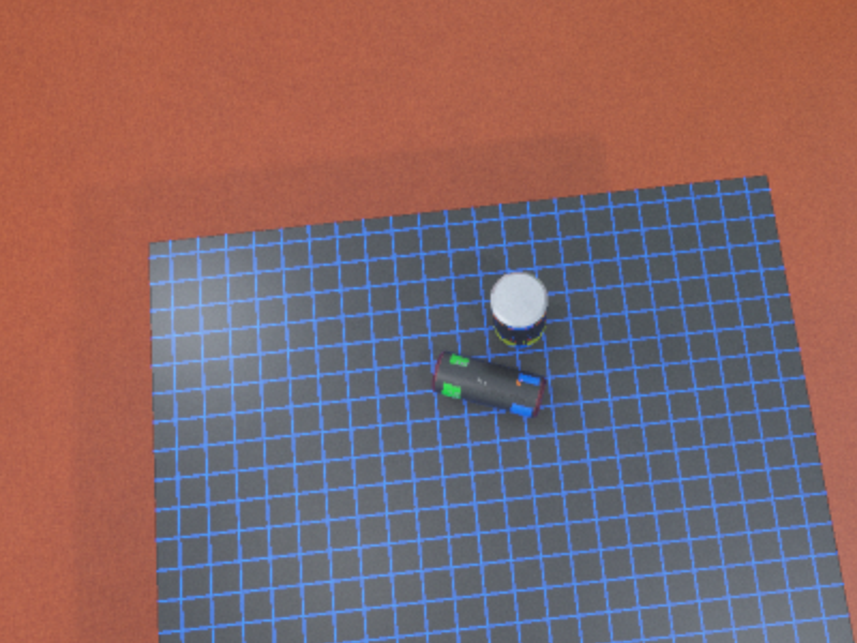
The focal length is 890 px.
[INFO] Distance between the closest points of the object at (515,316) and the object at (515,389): 3.0 cm
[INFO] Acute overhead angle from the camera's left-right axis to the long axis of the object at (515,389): 16 degrees
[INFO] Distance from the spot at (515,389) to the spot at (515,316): 10.0 cm
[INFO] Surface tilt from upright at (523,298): 90 degrees
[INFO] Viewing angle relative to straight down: 15 degrees
